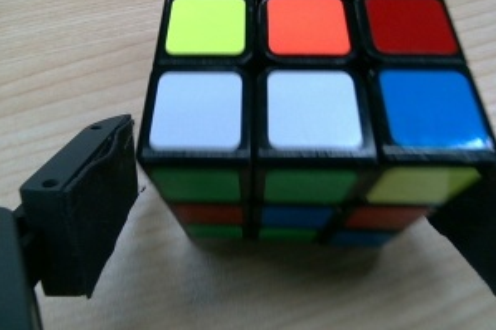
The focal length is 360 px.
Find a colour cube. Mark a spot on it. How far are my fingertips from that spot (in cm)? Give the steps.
Where the fingertips would meet: at (268, 137), depth: about 11.2 cm
Colour cube: at (316, 135), depth: about 5.0 cm
Ahead = object depth - fingertip depth = 5.0 - 11.2 = -6.2 cm
Right of the fingertips: about 0.1 cm
Down from the fingertips: about -0.1 cm
Distance = sqrt(ahead^2 + right^2 + down^2) = sqrt((-6.2)^2 + 0.1^2 + (-0.1)^2) = 6.2 cm
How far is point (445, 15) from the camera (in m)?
0.07
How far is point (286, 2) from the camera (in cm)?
6.1
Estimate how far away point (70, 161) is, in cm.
7.2
